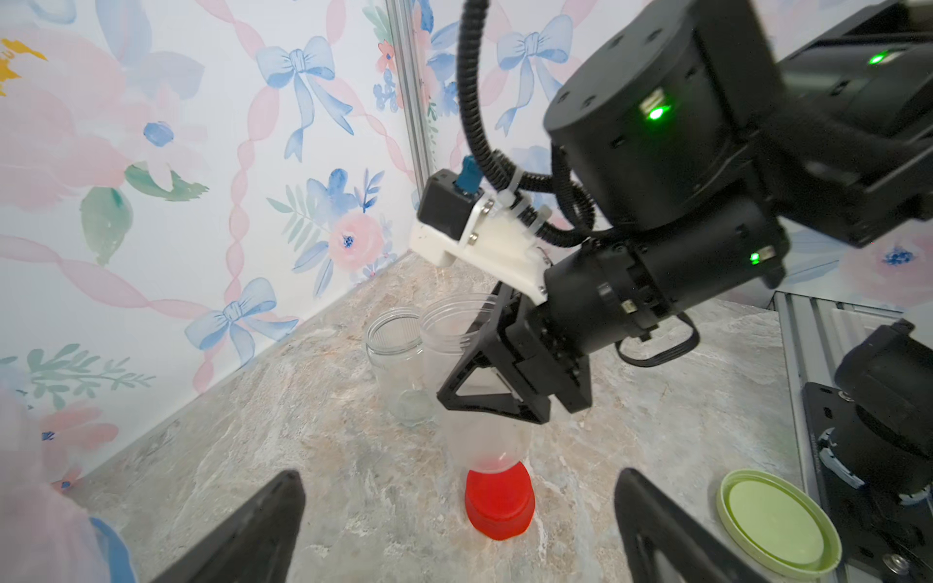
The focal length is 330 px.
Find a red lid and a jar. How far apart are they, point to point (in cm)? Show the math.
Red lid: at (500, 494), depth ≈ 31.6 cm
Jar: at (393, 341), depth ≈ 37.9 cm
Difference in the image plane ≈ 17.5 cm
Depth difference = 37.9 − 31.6 = 6.3 cm
Total distance = √(difference in the image plane² + depth difference²) = √(17.5² + 6.3²) = 18.6 cm
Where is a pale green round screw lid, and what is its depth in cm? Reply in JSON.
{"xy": [782, 529], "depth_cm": 28.4}
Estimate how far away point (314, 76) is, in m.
0.57
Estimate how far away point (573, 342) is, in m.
0.19
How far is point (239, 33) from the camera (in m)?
0.47
